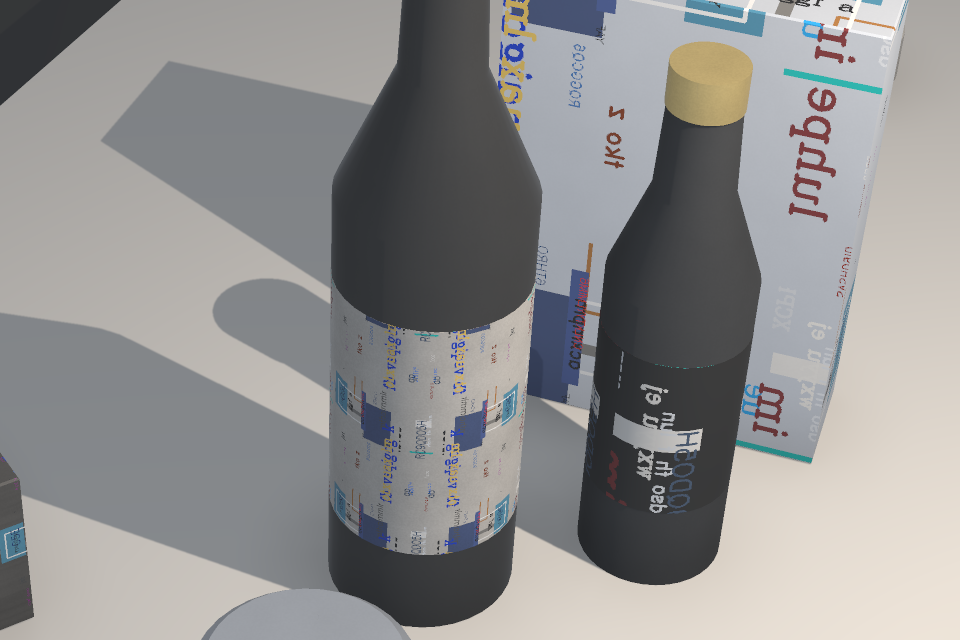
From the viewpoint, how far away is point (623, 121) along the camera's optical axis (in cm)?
89.2

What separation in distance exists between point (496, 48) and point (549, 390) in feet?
1.008

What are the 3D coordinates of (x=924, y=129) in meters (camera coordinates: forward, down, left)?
(1.187, -0.103, -0.240)

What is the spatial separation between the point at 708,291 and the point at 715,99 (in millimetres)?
78

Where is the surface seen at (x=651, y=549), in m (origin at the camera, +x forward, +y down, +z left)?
(0.889, 0.093, -0.069)

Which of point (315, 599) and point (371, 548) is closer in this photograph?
point (315, 599)

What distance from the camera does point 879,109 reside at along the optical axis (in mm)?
857

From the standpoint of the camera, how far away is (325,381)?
0.994 m

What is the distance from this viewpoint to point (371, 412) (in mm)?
815

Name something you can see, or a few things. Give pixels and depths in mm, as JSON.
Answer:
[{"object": "bottle", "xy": [674, 338], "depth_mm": 822}]

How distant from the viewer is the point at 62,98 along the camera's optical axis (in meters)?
1.169

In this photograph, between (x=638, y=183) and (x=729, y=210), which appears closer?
(x=729, y=210)

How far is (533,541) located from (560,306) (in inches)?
4.20

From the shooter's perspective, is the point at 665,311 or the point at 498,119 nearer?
the point at 498,119

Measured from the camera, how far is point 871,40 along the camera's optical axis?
83.6 centimetres

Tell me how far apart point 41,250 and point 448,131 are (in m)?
0.371

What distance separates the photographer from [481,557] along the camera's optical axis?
0.864m

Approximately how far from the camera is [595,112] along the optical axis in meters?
0.893
